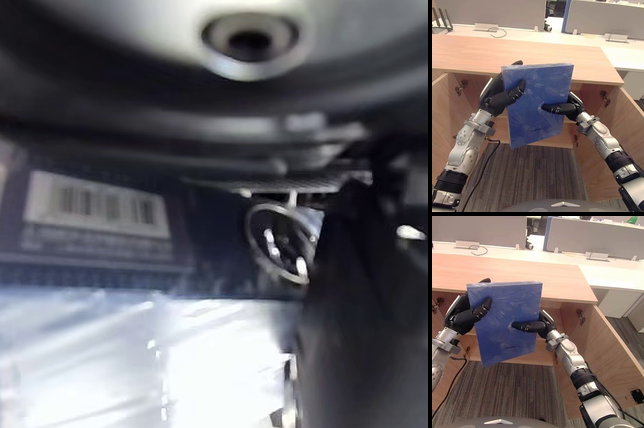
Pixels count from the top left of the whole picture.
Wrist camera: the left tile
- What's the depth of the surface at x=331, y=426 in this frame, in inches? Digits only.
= 2.4
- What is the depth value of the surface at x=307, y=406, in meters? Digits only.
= 0.069
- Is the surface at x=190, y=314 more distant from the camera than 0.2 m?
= no
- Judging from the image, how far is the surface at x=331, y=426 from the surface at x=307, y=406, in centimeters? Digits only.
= 0.8
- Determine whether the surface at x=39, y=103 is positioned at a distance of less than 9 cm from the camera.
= yes
